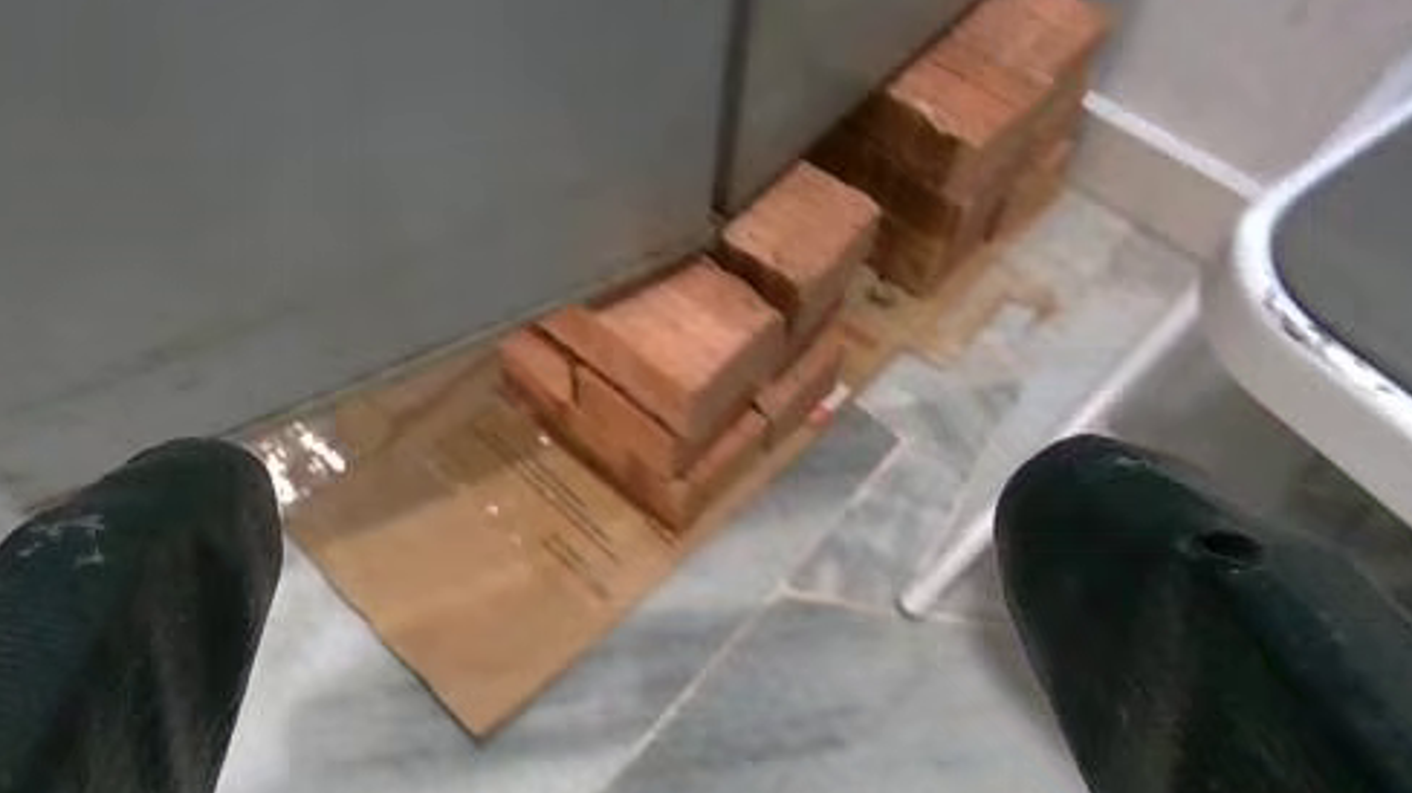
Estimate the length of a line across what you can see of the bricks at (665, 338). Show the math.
Actual size ≈ 10.1 cm
Opposite edges: (621, 389), (726, 269)
Size in pixels = sqrt((726 - 621)^2 + (389 - 269)^2) = 159 px
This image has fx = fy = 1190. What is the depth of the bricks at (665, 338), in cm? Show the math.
Distance = focal length * actual size / size in pixels = 1190 * 10.1 / 159 = 75.6 cm
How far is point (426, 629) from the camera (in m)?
0.834
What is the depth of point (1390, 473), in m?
0.436
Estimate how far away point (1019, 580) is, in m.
0.099
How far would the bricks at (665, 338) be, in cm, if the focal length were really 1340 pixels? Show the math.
Distance = focal length * actual size / size in pixels = 1340 * 10.1 / 159 = 85.1 cm
